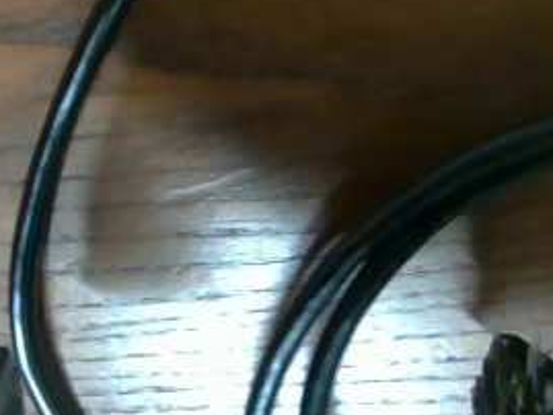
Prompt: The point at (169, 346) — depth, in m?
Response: roughly 0.116 meters

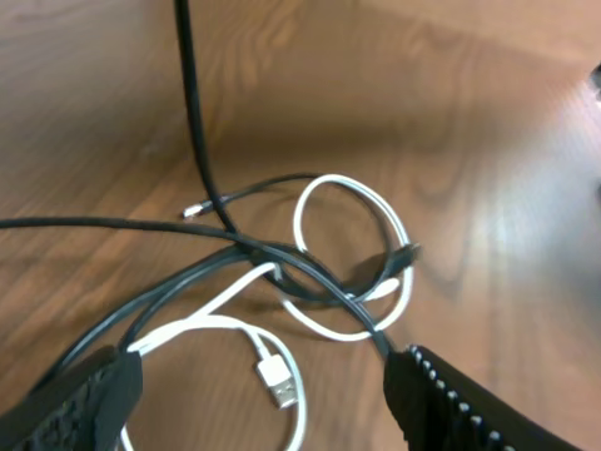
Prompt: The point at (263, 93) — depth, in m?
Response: roughly 0.441 meters

